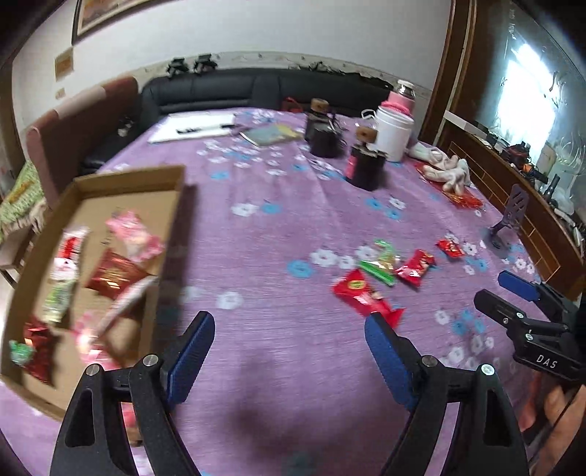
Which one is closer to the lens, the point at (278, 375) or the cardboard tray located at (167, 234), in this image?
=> the point at (278, 375)
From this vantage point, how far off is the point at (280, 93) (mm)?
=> It's 1122 mm away.
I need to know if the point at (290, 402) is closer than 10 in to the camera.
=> Yes.
